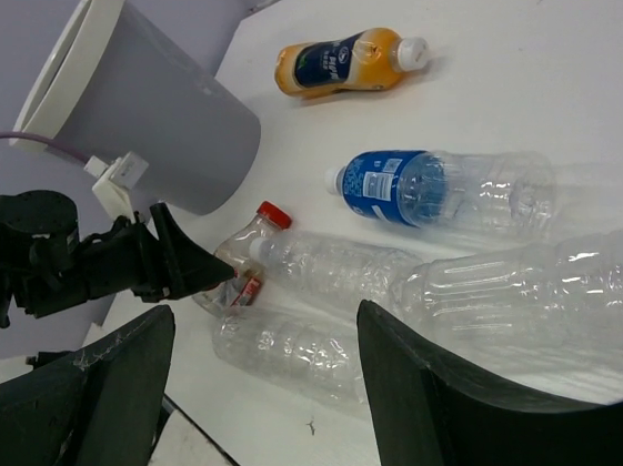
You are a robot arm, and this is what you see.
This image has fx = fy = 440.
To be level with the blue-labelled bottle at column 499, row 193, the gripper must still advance 6.7 inches.
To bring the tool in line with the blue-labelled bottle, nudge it right.
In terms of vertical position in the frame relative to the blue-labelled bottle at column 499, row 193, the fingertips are further down.
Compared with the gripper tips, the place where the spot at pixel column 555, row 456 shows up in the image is lower.
